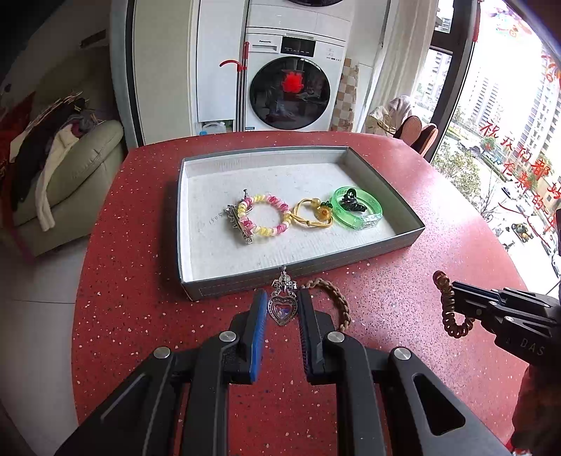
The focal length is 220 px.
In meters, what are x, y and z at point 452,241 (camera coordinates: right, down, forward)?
(0.287, 0.003, 0.284)

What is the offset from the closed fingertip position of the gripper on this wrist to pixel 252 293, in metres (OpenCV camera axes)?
(-0.028, 0.016, 0.068)

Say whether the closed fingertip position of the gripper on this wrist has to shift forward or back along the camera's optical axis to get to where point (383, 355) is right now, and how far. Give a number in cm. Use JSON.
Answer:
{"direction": "back", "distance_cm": 6.4}

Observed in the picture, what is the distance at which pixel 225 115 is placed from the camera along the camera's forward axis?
1.128 meters

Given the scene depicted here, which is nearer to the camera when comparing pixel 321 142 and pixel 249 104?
pixel 321 142

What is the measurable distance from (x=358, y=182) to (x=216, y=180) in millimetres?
230

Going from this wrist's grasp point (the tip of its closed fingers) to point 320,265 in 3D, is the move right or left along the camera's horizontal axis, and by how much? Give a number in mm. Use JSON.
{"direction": "right", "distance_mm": 36}

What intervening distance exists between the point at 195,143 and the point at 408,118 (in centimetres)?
95.1

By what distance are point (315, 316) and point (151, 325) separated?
162 mm

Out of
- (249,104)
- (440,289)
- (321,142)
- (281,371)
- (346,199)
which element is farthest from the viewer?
(249,104)

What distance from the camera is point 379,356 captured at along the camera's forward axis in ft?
0.217

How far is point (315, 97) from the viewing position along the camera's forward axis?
1.111 metres

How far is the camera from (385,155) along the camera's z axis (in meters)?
0.451

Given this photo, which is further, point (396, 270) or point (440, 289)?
point (396, 270)

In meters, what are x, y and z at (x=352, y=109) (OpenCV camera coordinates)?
(0.484, -0.906, 1.258)

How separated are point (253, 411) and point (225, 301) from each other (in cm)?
10.3

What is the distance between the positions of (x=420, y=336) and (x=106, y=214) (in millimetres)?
439

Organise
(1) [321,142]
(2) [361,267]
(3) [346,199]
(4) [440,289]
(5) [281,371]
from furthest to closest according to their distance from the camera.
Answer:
(1) [321,142] → (3) [346,199] → (2) [361,267] → (5) [281,371] → (4) [440,289]

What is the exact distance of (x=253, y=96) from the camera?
1038mm

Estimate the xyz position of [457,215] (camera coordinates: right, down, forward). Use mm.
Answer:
(363, -51, 340)

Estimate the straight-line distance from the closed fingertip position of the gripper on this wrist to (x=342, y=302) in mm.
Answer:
90

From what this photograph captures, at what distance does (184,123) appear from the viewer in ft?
2.724

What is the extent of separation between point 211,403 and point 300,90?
4.532 ft

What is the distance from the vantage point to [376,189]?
0.318 m

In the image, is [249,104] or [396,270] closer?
[396,270]

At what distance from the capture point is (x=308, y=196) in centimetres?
29.7

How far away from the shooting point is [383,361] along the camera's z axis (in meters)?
0.064
